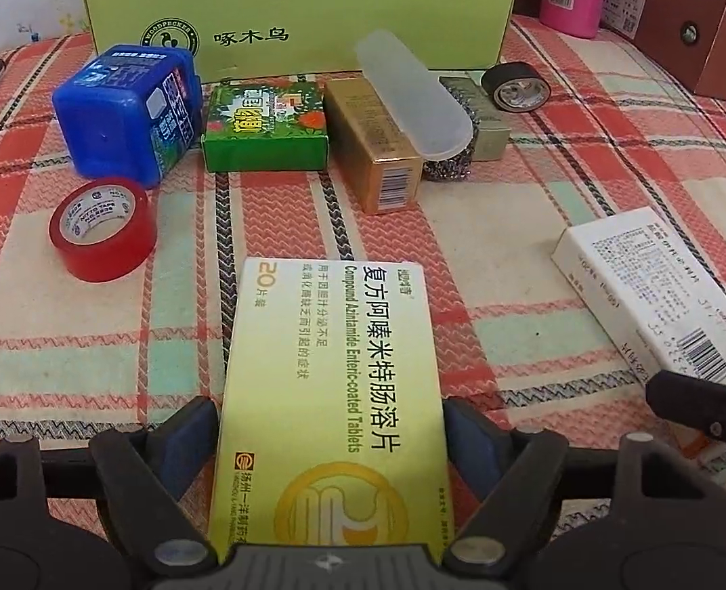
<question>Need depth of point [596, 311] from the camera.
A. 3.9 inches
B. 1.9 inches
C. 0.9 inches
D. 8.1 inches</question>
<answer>D</answer>
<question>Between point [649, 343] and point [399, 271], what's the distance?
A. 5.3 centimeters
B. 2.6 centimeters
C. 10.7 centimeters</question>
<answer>C</answer>
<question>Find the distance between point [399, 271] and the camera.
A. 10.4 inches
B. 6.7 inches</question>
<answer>B</answer>
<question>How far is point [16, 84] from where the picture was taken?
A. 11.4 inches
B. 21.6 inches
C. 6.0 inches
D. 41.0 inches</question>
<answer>A</answer>
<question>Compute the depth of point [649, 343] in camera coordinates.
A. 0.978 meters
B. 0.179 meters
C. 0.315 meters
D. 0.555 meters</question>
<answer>B</answer>
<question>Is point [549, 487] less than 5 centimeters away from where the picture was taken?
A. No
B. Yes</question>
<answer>A</answer>
